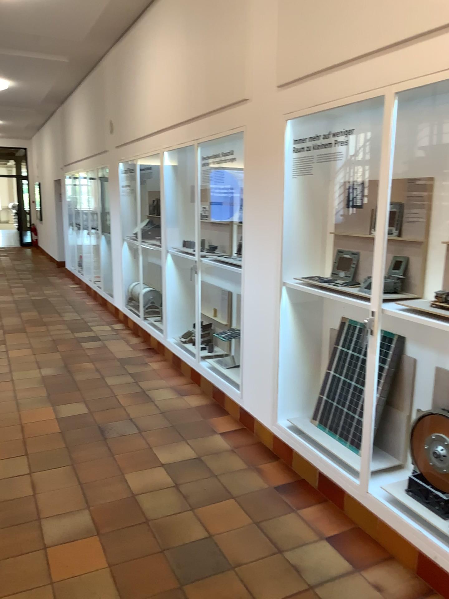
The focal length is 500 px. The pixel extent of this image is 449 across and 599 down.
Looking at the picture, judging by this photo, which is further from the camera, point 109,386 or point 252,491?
point 109,386

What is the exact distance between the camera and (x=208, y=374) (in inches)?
169

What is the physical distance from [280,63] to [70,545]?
2.83m

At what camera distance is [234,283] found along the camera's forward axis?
402cm

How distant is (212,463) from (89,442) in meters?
0.88

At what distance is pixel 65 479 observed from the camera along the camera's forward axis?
9.57 feet

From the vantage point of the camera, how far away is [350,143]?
9.94ft

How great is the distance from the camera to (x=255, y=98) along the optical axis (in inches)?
126

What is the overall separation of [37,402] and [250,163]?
253 centimetres

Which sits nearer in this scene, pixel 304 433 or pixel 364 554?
pixel 364 554

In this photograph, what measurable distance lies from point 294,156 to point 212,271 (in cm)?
136

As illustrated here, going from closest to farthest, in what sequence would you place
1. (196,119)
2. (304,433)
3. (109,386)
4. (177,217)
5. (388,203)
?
(388,203) → (304,433) → (196,119) → (109,386) → (177,217)

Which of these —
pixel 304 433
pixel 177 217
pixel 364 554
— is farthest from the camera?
pixel 177 217

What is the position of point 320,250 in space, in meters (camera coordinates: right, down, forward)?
(0.64, -0.28, 3.27)

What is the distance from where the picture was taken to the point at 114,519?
8.44 feet

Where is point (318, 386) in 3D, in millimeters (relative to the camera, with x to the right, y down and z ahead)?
(638, 629, 3352)

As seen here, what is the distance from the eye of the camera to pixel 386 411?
2.82 meters

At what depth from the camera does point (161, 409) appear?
394cm

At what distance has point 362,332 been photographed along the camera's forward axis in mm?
2871

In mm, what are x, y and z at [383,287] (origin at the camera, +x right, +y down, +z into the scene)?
(863, -28, 2676)

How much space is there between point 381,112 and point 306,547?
2088mm

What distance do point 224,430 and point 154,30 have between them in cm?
391
